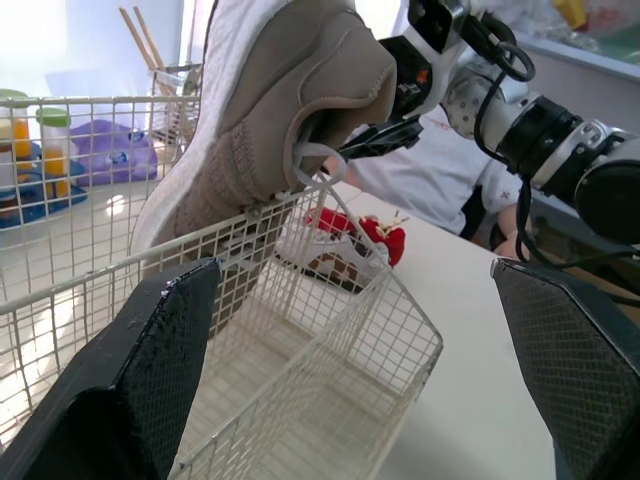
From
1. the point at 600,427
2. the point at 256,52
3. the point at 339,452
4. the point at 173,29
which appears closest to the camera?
the point at 600,427

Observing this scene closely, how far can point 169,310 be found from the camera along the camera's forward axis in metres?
0.070

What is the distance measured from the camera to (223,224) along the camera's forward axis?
0.230 m

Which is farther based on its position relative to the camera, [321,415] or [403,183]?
[403,183]

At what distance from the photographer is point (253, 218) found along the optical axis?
0.244 meters

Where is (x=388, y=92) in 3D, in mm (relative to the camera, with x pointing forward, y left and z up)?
(203, -34, 76)

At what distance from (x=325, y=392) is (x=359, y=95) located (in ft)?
0.924

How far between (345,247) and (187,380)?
0.422m

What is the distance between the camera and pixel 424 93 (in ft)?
1.006

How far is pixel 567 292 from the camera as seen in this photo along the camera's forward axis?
0.073m

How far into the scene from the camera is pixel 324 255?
1.631ft

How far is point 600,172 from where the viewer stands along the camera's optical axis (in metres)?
0.274

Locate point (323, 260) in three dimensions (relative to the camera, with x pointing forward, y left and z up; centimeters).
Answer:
(49.9, -0.2, -2.7)

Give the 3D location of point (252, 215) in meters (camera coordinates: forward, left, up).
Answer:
(0.241, 0.042, 0.014)

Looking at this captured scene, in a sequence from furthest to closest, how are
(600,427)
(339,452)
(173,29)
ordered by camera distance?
1. (173,29)
2. (339,452)
3. (600,427)

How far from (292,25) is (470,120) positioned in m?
0.192

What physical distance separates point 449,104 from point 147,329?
33.9cm

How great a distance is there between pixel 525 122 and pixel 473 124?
4.0cm

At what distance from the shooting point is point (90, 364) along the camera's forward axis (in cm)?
5.8

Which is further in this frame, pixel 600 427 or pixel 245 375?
pixel 245 375

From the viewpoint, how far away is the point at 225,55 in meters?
0.221

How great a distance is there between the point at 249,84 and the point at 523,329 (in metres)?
0.184

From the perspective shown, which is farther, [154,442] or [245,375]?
[245,375]
